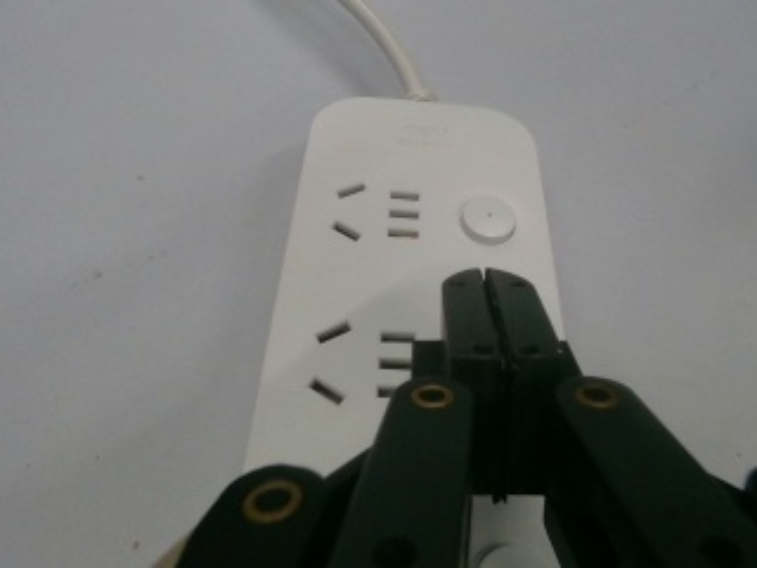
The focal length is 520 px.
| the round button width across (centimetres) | 1.4 |
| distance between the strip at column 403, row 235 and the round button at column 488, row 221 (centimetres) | 2.2 |
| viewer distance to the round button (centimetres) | 13.4 |
